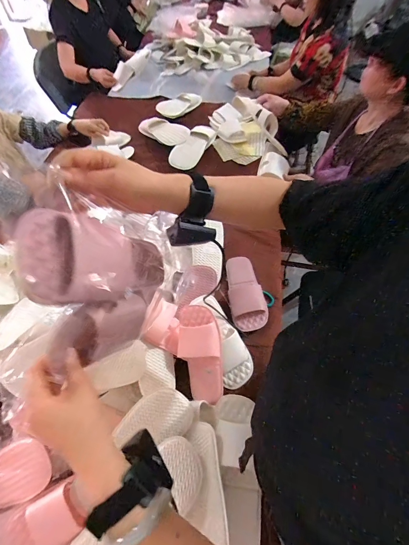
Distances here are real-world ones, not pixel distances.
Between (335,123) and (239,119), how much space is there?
0.42 meters

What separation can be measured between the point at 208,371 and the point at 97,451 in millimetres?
394

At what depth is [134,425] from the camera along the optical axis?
549 mm

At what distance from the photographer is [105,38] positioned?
1.73 meters

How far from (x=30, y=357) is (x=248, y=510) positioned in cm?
52.3

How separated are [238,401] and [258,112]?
104.6 cm

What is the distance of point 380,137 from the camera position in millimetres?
986

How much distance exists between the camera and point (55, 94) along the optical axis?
176.2cm

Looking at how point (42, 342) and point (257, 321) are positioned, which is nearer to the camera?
point (42, 342)

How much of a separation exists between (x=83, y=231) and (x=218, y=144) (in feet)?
3.39

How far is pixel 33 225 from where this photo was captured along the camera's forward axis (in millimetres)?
258

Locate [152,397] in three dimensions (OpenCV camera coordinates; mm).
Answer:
(-108, 261, 572)

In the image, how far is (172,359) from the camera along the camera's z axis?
665 millimetres

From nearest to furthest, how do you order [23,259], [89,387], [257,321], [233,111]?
[23,259] < [89,387] < [257,321] < [233,111]

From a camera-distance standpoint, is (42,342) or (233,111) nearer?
(42,342)

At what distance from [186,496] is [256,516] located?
0.522 ft

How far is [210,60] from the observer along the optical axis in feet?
5.89

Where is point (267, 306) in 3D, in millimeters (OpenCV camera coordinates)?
(176, 95, 762)

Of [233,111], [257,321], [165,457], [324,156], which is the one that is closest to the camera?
[165,457]

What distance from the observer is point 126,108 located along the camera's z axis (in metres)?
1.39

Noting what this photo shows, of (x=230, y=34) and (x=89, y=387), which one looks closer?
(x=89, y=387)

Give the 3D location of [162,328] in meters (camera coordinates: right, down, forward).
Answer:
(-0.103, 0.140, 0.680)

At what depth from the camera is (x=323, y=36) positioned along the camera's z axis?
1280 millimetres
